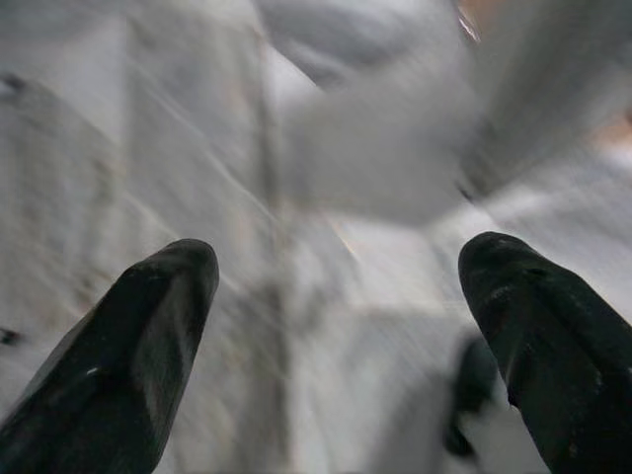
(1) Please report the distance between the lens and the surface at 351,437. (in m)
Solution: I'd say 0.617 m.
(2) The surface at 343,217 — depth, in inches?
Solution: The camera is 26.6 in from the surface at 343,217.
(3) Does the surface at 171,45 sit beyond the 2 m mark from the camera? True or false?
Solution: False.
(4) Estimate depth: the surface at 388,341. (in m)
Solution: It's about 0.628 m away.
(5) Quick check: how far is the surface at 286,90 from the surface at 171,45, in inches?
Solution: Around 11.2 in.
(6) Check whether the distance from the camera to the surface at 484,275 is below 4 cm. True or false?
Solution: False.
